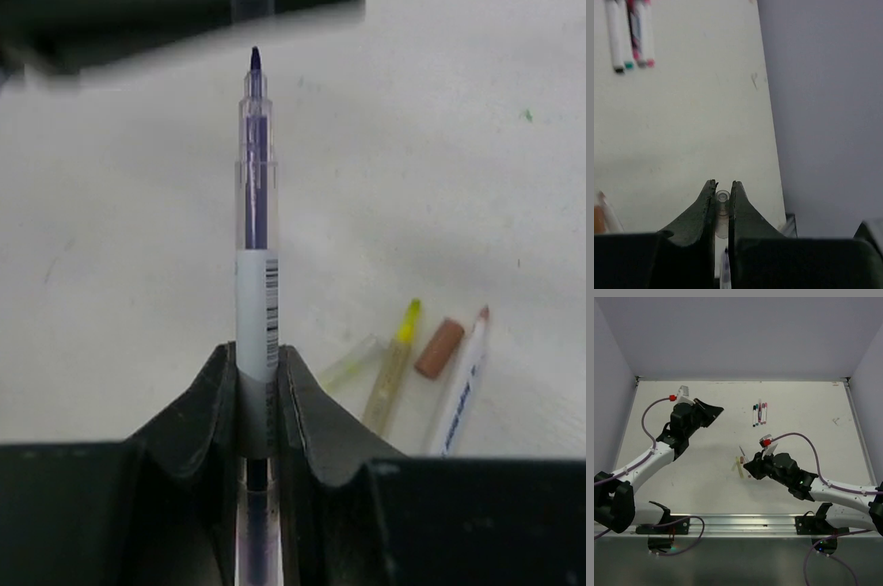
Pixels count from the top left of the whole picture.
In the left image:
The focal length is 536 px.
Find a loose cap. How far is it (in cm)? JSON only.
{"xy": [442, 348], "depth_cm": 26.4}
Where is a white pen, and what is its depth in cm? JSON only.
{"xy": [460, 380], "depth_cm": 25.4}
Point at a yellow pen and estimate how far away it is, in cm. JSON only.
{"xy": [394, 354], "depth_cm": 27.5}
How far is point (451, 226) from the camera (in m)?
0.296
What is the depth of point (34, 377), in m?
0.389
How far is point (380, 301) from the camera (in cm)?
29.7
